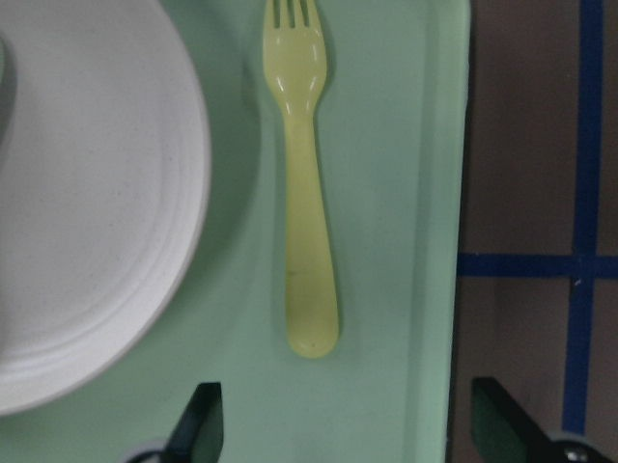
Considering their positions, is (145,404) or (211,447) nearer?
(211,447)

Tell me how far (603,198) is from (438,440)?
0.409ft

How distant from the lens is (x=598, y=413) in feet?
0.629

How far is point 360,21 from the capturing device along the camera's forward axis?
193mm

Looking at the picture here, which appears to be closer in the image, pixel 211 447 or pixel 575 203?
pixel 211 447

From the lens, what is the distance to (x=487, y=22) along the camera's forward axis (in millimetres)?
193

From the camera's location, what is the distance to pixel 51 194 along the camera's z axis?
195 millimetres

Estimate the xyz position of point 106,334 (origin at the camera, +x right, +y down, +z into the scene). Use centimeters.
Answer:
(-8.2, 4.1, 18.1)

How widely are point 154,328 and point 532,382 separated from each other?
0.166 metres

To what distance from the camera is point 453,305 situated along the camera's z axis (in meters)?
0.189

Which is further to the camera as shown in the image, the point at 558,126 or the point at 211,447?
the point at 558,126

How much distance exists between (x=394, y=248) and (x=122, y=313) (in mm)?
116

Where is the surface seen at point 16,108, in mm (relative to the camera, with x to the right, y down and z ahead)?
(-126, -54, 191)

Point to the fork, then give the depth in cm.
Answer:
(306, 193), 19.0 cm

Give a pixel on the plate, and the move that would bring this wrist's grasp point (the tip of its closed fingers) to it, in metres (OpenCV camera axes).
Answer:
(86, 193), offset (-0.109, -0.075, 0.034)

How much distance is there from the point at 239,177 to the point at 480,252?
0.109m

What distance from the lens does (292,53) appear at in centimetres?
19.0

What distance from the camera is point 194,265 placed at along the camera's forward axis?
0.195 m

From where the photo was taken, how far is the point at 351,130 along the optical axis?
0.193 metres
